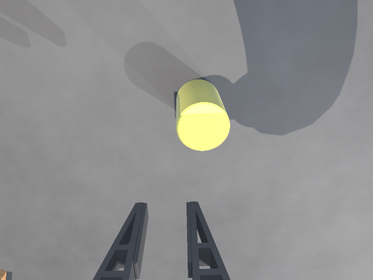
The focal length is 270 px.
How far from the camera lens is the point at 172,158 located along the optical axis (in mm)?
279

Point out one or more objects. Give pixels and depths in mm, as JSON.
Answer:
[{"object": "cylinder", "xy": [201, 116], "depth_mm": 193}]

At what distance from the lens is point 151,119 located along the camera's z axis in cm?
25.7

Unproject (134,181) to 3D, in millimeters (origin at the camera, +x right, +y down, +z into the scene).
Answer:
(-55, 44, 291)

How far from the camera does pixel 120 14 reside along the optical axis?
0.701 feet

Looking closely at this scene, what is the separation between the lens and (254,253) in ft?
1.151

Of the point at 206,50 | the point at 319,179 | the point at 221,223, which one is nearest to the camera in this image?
the point at 206,50

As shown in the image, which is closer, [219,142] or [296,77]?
[219,142]

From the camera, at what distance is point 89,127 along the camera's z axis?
259 mm

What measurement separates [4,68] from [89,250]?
0.747 ft

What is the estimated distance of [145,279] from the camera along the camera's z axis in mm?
368

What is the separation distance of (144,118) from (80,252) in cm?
20.2

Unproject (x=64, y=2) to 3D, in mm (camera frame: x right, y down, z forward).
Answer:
(-94, -105, 208)

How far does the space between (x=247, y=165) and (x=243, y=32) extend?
13.1cm

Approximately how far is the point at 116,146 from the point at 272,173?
16.5 centimetres

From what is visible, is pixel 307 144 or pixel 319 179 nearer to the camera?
pixel 307 144

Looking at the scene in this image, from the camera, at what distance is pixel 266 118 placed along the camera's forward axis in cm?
26.1

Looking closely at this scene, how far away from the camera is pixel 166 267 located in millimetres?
358
